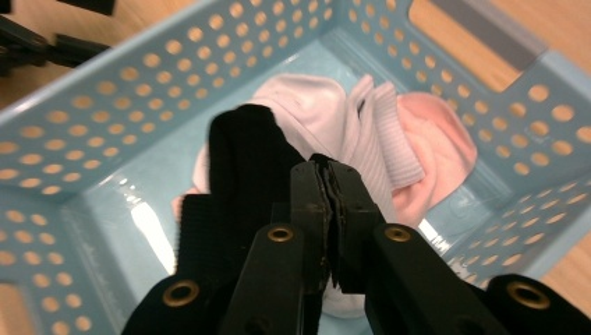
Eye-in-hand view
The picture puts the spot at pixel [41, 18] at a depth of 0.286 m.
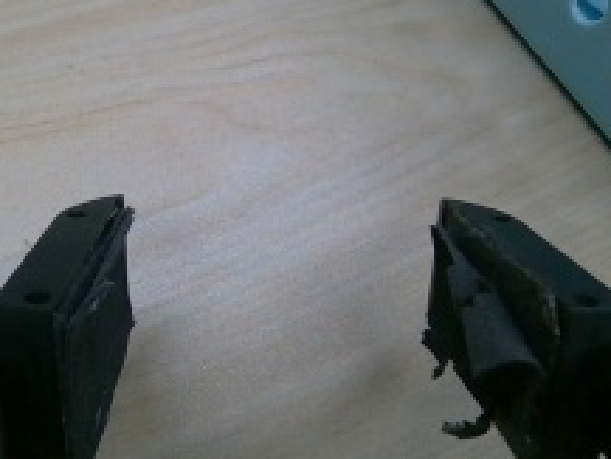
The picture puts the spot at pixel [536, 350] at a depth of 0.075 m.
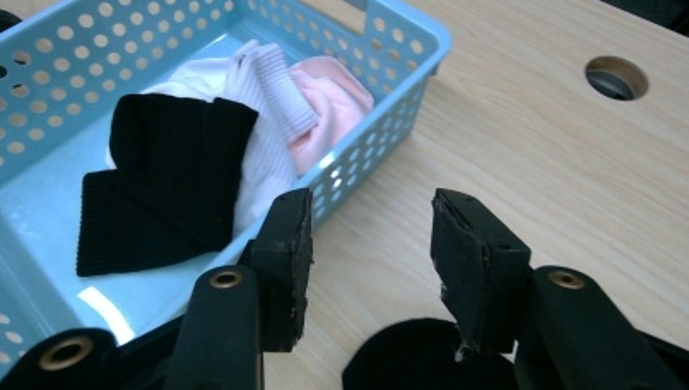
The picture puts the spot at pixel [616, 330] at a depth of 0.055 m.
